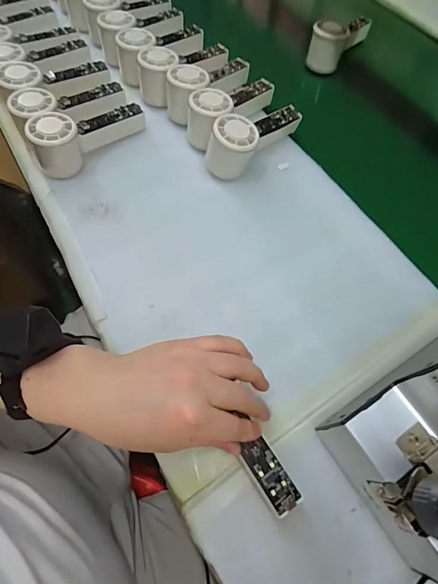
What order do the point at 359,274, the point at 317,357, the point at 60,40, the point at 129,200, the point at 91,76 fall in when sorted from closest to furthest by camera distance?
the point at 317,357
the point at 359,274
the point at 129,200
the point at 91,76
the point at 60,40

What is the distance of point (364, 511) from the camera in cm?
30.3

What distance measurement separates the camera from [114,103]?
49.0 cm

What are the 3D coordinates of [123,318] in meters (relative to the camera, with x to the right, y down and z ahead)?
(-0.101, 0.027, 0.382)

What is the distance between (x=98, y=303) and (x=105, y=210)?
135 millimetres

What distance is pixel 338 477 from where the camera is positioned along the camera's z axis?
0.315 meters

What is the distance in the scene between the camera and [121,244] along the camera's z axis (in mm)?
422

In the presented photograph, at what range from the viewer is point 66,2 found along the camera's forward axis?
0.634m

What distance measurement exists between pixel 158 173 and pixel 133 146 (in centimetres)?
6.7

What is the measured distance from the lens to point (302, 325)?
0.393m

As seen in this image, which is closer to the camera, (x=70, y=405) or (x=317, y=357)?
(x=70, y=405)

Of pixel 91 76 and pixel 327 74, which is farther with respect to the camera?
pixel 327 74

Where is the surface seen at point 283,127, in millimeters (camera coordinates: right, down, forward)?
(88, -223, 479)

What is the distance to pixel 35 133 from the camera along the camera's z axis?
1.377 feet

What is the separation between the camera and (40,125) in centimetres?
42.8

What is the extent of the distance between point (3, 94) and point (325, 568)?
0.635 m

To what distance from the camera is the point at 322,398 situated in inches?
13.50

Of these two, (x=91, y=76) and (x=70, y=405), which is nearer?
(x=70, y=405)

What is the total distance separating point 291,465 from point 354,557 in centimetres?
7.9

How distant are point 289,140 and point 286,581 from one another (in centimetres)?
49.8

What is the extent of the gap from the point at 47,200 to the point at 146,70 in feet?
0.756

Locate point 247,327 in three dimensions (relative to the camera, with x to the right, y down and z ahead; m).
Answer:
(0.031, 0.037, 0.387)

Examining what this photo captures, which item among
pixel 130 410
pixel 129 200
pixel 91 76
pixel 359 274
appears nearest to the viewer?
pixel 130 410
